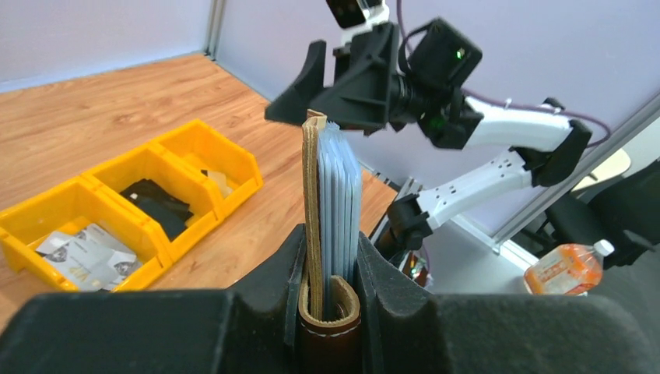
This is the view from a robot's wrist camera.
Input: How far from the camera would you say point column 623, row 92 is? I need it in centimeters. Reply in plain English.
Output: The distance from the camera to point column 623, row 92 is 65.6 centimeters.
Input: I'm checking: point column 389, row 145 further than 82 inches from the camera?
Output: no
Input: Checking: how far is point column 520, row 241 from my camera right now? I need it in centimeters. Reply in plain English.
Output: Along the camera's viewing axis, point column 520, row 241 is 252.2 centimeters out.
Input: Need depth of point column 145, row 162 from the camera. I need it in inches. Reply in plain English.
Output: Point column 145, row 162 appears at a camera distance of 22.8 inches.
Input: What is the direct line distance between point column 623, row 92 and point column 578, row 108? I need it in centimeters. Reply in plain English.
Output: The 3D distance between point column 623, row 92 and point column 578, row 108 comes to 7.4 centimeters.
